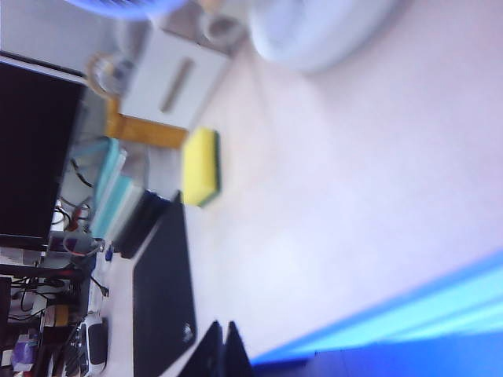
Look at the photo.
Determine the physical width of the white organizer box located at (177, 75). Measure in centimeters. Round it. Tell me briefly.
Best guess: 12 centimetres.
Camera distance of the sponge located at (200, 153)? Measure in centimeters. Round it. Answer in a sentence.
The sponge located at (200, 153) sits about 52 centimetres away.
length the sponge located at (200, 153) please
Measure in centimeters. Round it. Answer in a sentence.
I'd put the sponge located at (200, 153) at 12 centimetres.
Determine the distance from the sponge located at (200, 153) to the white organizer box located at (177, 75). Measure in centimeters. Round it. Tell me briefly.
About 13 centimetres.
